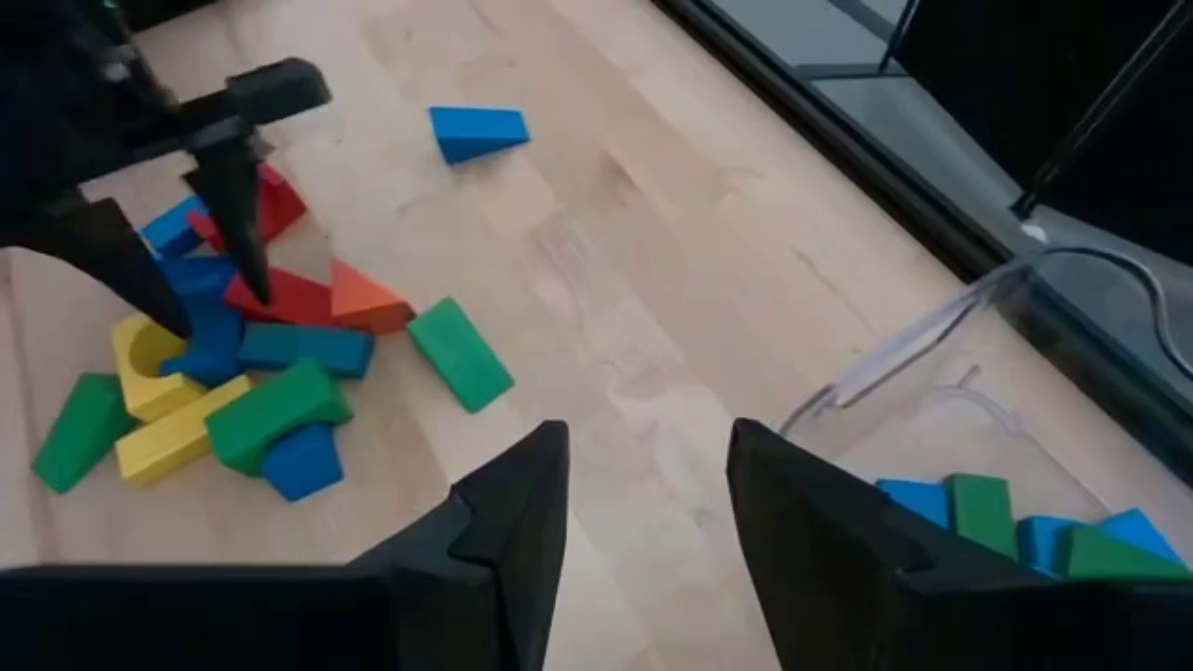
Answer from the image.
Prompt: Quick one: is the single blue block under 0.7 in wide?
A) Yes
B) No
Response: B

